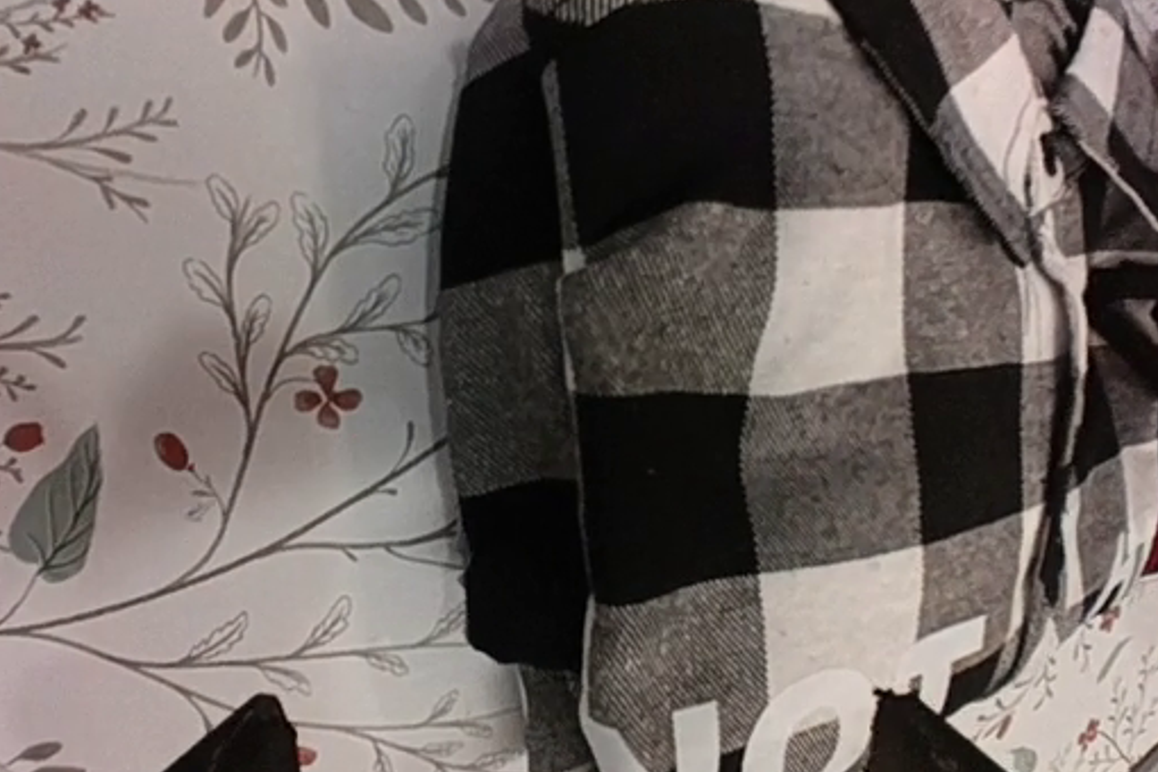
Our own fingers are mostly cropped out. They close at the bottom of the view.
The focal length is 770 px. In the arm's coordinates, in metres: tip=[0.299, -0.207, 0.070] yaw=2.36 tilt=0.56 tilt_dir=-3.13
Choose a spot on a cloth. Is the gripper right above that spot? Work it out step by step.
Cloth: pixel (807, 139)
Spot straight below the gripper: (484, 620)
Offset right in the image ≈ 0.048 m
Offset up in the image ≈ 0.086 m
Image right, in the arm's axes = (cos(yaw), sin(yaw)) = (cos(2.36), sin(2.36)) = (-0.710, 0.704)
Image up, in the arm's axes = (-sin(yaw), cos(yaw)) = (-0.704, -0.710)
Move = offset right · image right + offset up · image up = 0.048 · (-0.710, 0.704) + 0.086 · (-0.704, -0.710) = (-0.095, -0.027) m
Target = tip + move = (0.299, -0.207) + (-0.095, -0.027) = (0.204, -0.234) m
Length of the move = √((-0.095)² + (-0.027)²) = 0.099 m
Lined up (within 0.02 m)? 0.099 ≥ 0.02, so no
